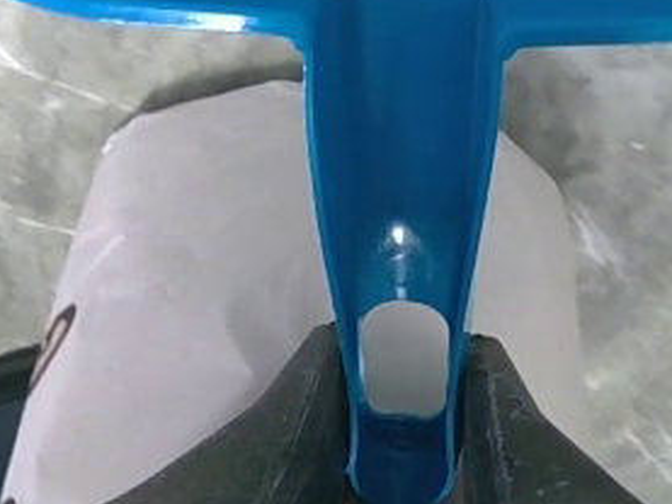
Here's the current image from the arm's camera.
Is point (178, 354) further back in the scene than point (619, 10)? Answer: yes
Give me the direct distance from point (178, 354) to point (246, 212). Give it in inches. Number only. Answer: 1.2
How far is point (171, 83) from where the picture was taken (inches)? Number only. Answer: 8.1
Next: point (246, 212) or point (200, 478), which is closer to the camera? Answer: point (200, 478)
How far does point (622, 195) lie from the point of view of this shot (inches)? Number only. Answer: 8.3
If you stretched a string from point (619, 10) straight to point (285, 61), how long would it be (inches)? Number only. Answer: 4.2
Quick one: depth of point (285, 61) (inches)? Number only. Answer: 7.8
